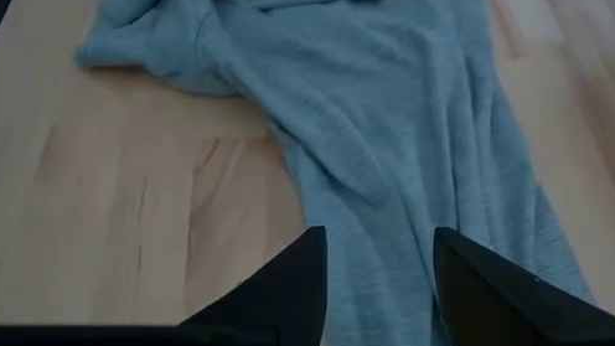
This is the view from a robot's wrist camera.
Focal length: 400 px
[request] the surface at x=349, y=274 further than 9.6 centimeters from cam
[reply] Yes.
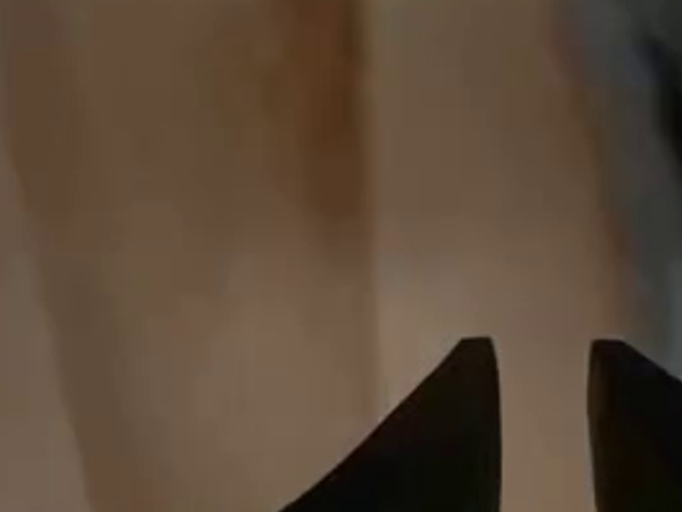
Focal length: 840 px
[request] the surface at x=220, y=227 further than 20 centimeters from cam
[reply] No.
